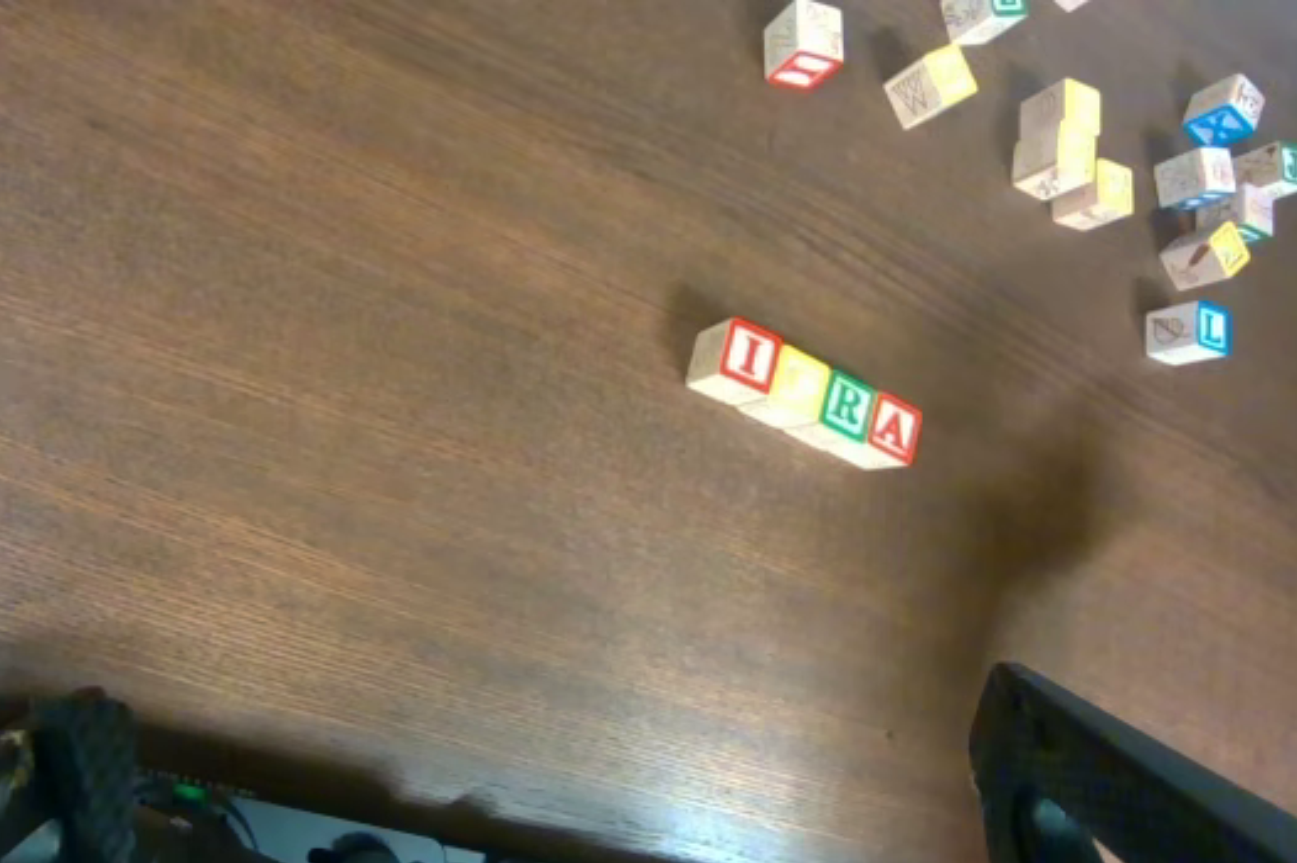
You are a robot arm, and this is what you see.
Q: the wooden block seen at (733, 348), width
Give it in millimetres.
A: ~39 millimetres
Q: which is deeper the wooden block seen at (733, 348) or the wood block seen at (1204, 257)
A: the wood block
